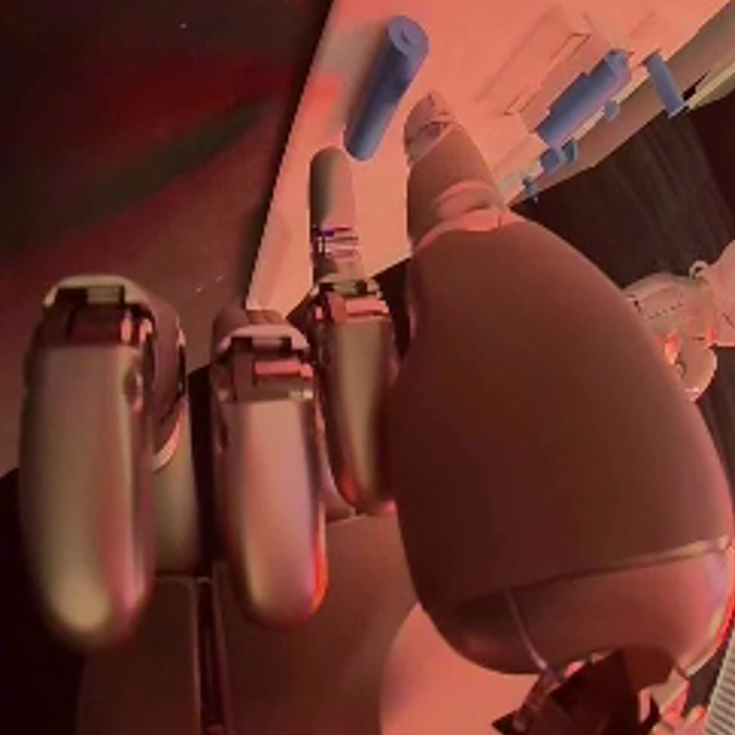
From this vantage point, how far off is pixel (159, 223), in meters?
Approx. 0.147 meters.
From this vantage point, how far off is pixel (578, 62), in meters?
Approx. 0.157 meters.
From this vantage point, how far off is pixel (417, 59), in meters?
Approx. 0.104 meters.
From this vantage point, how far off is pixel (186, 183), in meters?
Approx. 0.136 meters.
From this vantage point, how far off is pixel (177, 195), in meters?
Approx. 0.139 meters.
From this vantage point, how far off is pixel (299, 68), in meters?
Approx. 0.113 meters.
